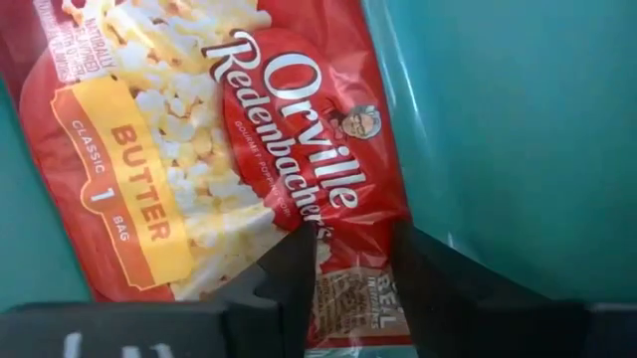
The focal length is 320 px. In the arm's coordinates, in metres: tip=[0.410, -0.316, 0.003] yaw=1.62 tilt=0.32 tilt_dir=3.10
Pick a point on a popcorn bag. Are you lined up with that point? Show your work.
Popcorn bag: at (229, 149)
Spot straight below the gripper: (354, 236)
Gap right in the picture: about -0.040 m
Gap up in the picture: about 0.029 m
Picture right, in the arm's axes = (cos(yaw), sin(yaw)) = (cos(1.62), sin(1.62)) = (-0.049, 0.999)
Picture up, in the arm's axes = (-sin(yaw), cos(yaw)) = (-0.999, -0.049)
Move = gap right * picture right + gap up * picture up = -0.040 * (-0.049, 0.999) + 0.029 * (-0.999, -0.049) = (-0.027, -0.041) m
Goal = tip + move = (0.410, -0.316) + (-0.027, -0.041) = (0.383, -0.357) m
Distance to move = sqrt((-0.027)^2 + (-0.041)^2) = 0.049 m
Lined up (within 0.02 m)? 0.049 >= 0.02, so no
